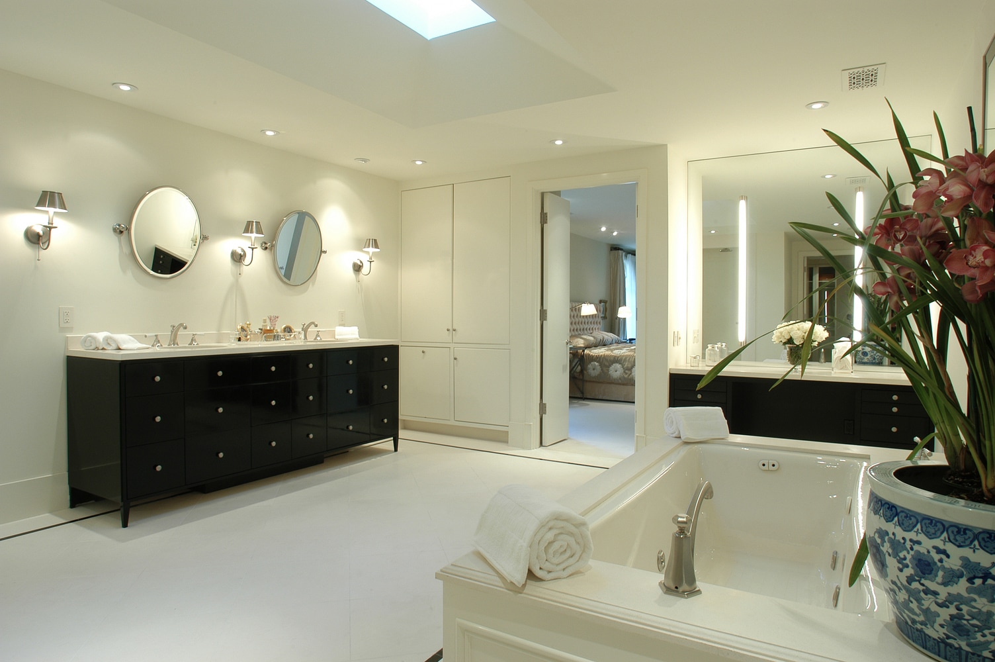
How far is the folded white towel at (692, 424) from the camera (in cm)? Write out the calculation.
Edges: (663, 425), (727, 424)
Physical size ≈ 31.6 cm
Size in the image = √((727 − 663)² + (425 − 424)²) = 64 px
Focal length ≈ 580 px
Depth = focal length × physical size / size in the image = 580 × 31.6 / 64 = 286.4 cm
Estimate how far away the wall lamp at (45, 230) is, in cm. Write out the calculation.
Edges: (61, 192), (37, 248)
Physical size ≈ 32.7 cm
Size in the image = √((61 − 37)² + (248 − 192)²) = 61 px
Depth = focal length × physical size / size in the image = 580 × 32.7 / 61 = 310.9 cm
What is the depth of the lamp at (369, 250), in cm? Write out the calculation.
Edges: (372, 238), (359, 273)
Physical size ≈ 31.5 cm
Size in the image = √((372 − 359)² + (273 − 238)²) = 37 px
Depth = focal length × physical size / size in the image = 580 × 31.5 / 37 = 493.8 cm
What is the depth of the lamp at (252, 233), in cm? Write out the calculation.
Edges: (260, 222), (238, 264)
Physical size ≈ 33.7 cm
Size in the image = √((260 − 238)² + (264 − 222)²) = 47 px
Depth = focal length × physical size / size in the image = 580 × 33.7 / 47 = 415.9 cm
